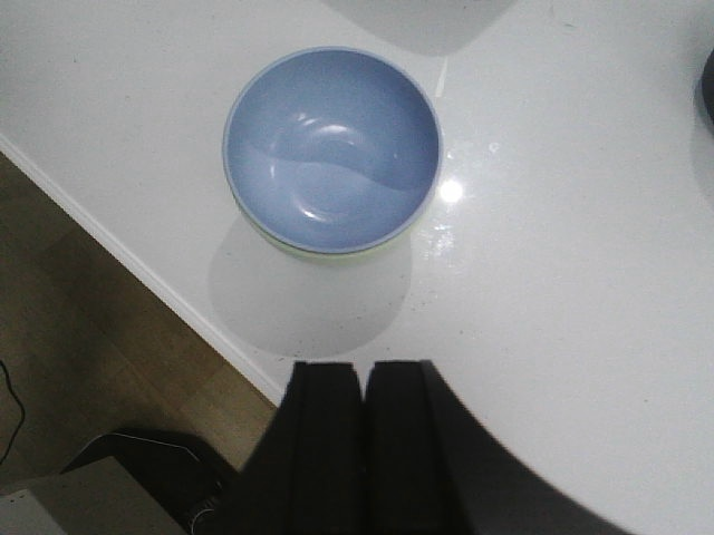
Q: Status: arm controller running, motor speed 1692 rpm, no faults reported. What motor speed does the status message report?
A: The reported motor speed is 1692 rpm.
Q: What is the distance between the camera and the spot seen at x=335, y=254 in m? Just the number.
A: 0.327
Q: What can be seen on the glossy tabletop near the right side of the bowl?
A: There is a bright spot of reflected light on the surface.
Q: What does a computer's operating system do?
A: It manages the computer's hardware and lets other programs run on it.
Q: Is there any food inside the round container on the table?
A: No, it's empty.
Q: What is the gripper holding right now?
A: Nothing.
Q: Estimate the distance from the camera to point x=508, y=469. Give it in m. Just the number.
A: 0.080
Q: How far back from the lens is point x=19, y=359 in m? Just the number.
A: 1.148
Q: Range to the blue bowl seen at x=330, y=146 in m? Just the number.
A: 0.398
